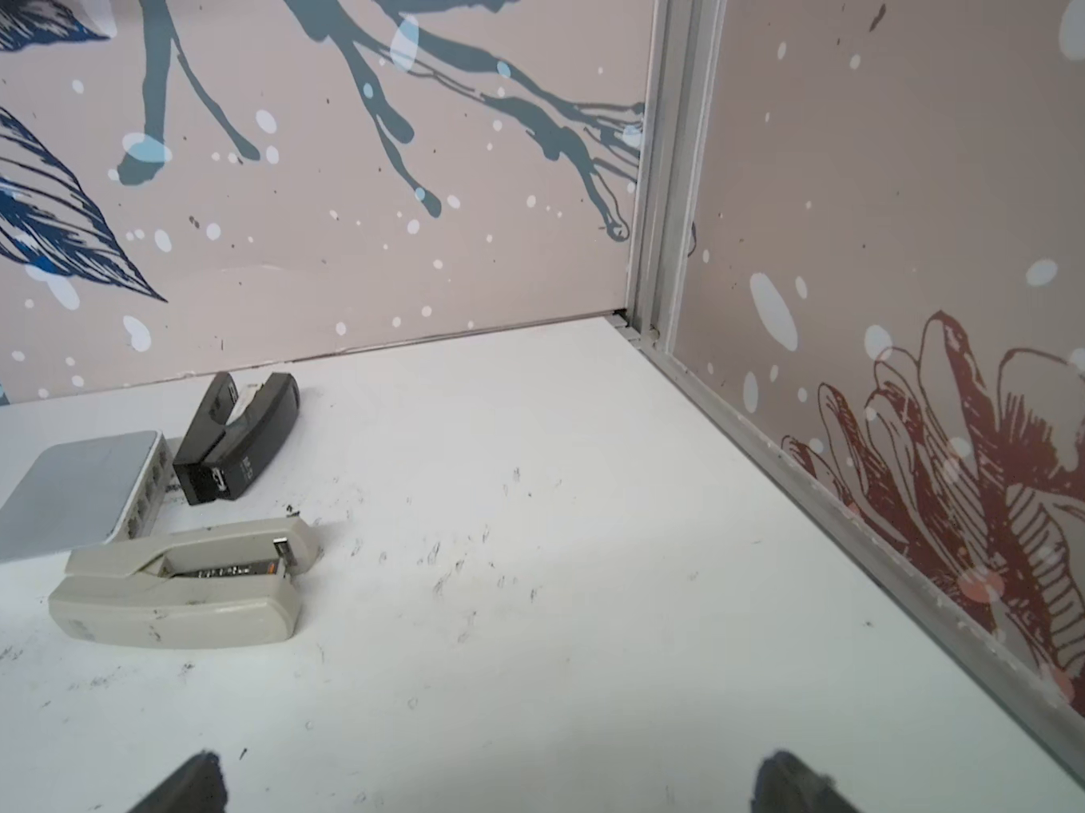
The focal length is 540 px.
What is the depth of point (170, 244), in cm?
42.8
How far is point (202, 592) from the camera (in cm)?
22.3
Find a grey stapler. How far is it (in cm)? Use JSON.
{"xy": [184, 590], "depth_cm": 22.5}
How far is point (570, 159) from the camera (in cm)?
46.1
